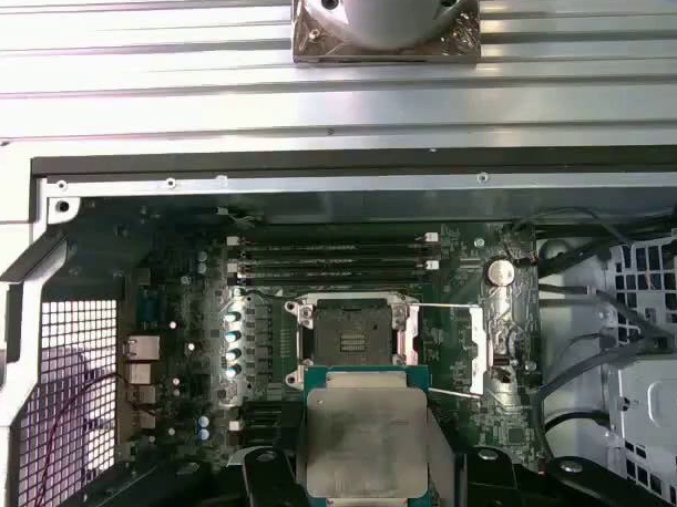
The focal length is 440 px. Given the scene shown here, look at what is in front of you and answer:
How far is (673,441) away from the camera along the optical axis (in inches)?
9.66

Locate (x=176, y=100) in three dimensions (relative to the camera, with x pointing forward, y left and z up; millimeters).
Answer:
(380, 140, 133)

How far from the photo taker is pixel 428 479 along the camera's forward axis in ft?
0.497

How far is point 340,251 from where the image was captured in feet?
1.112

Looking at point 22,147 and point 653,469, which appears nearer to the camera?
point 653,469

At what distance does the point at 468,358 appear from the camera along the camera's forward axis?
0.332m

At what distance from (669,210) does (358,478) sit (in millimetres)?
296

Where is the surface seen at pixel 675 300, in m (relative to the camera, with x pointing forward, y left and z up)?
(0.277, -0.215, -0.030)

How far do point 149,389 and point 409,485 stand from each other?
0.771 ft

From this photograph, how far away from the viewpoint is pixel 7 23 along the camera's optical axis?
0.378 m

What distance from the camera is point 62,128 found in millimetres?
376

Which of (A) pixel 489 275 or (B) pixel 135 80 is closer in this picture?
(A) pixel 489 275

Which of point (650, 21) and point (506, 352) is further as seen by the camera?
point (650, 21)

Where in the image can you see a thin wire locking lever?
(450, 306)

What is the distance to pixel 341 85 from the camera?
1.239 feet

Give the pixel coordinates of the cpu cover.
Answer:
(477, 349)

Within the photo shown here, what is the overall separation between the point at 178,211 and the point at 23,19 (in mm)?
257

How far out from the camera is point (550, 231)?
351 millimetres

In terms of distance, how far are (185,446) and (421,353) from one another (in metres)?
0.192
